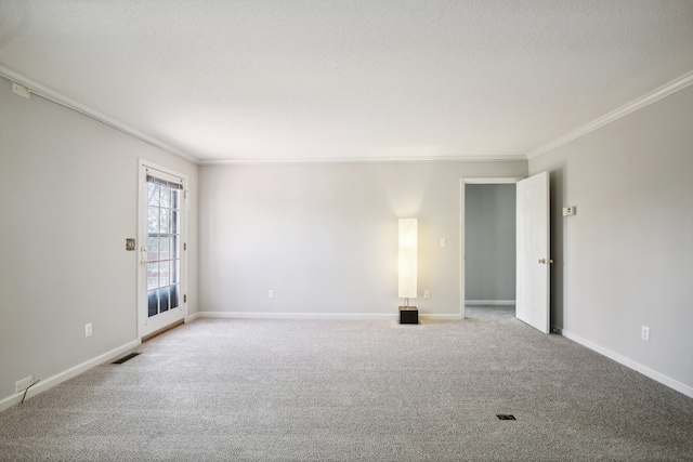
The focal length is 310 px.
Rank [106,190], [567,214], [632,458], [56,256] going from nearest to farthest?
[632,458] < [56,256] < [106,190] < [567,214]

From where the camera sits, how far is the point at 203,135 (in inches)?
150

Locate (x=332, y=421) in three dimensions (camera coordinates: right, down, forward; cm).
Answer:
(-9, 130, 212)

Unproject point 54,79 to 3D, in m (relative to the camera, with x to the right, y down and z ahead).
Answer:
(-2.32, -1.21, 2.47)

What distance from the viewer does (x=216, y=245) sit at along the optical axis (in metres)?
4.99

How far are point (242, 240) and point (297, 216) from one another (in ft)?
3.18

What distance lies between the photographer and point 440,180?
491cm

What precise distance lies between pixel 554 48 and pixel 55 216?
13.5 ft

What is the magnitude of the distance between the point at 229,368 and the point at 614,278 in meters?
3.99

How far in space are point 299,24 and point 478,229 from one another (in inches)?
207

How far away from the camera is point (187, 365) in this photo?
10.1ft

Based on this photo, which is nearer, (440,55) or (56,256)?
(440,55)

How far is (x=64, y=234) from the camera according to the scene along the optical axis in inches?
109

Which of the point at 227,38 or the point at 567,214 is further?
the point at 567,214

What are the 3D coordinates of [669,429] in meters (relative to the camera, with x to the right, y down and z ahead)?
(2.12, 1.30, 2.04)

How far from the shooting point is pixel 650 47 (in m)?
2.03

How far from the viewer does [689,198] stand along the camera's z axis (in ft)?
8.16

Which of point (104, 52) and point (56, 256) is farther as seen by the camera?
point (56, 256)

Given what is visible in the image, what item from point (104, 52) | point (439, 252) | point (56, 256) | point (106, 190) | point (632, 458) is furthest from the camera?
point (439, 252)

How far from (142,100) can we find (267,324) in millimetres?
3197

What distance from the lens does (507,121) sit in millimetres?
3371

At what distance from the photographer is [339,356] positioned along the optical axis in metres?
3.30

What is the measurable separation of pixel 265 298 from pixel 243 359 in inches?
69.6
